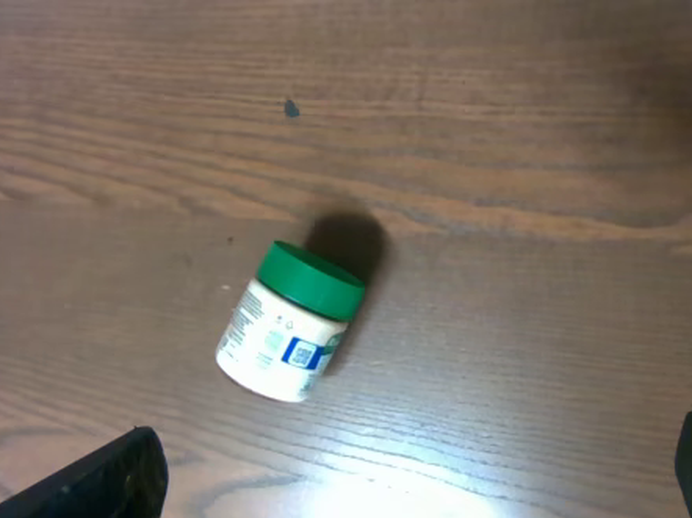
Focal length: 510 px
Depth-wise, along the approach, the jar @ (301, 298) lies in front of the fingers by 7.5 in.
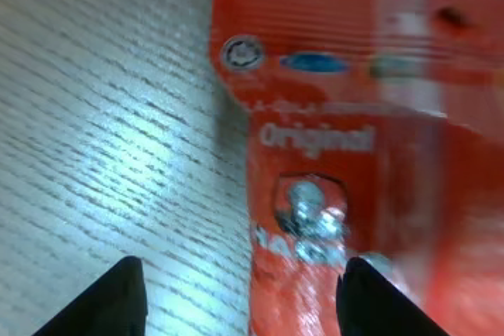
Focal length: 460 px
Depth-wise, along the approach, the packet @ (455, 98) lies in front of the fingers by 0.9 in.
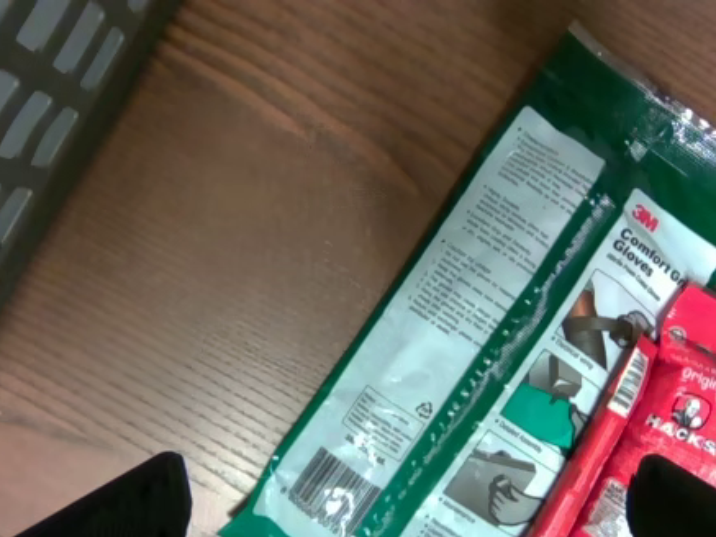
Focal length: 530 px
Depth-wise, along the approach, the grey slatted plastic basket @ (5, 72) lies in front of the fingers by 4.0 in.
